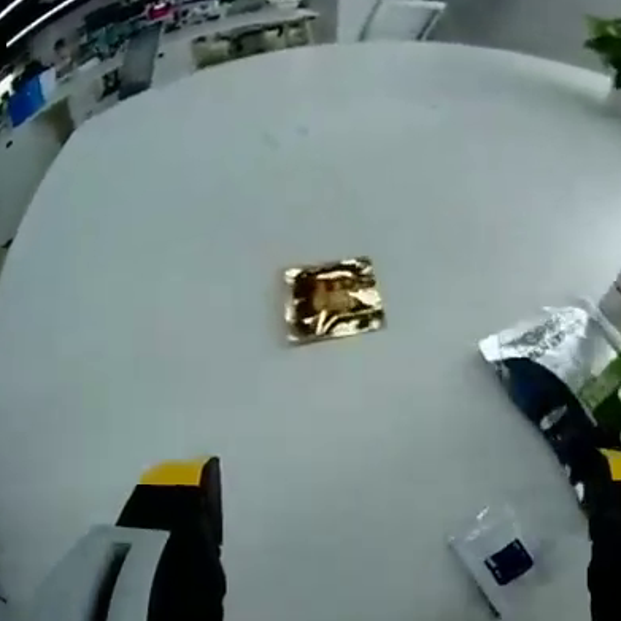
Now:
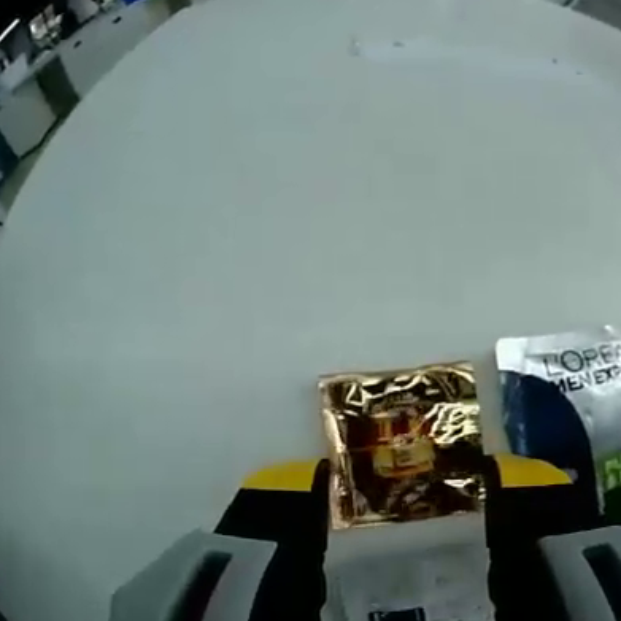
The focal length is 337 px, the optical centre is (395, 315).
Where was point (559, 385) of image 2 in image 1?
[529, 356]
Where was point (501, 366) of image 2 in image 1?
[488, 358]
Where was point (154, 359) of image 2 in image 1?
[228, 451]
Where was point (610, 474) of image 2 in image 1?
[589, 398]
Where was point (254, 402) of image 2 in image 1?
[333, 448]
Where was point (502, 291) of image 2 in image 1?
[467, 310]
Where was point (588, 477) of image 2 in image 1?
[575, 407]
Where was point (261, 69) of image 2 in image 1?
[197, 178]
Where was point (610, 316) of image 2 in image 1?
[544, 298]
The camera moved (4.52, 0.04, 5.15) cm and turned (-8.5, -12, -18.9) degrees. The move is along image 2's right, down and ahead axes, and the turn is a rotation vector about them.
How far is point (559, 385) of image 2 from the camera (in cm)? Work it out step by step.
In image 1: (529, 356)
Lens distortion: too large to triangulate
Depth ~ 13.8 cm
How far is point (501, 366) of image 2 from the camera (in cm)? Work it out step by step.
In image 1: (488, 358)
Lens distortion: small
Without the rotation = (488, 358) rotated by (8.5, 12, 18.9) degrees = (554, 352)
Shift in x = 554 - 501 = 53 px
Pixels from centre = 554 - 395 = 159 px
Depth = (focal length * move right - pixels from centre * move ahead) / shift = (337 * 4.52 - 159 * 5.15) / 53 = (1523.24 - 818.85) / 53 = 704.39 / 53 = 13.3 cm
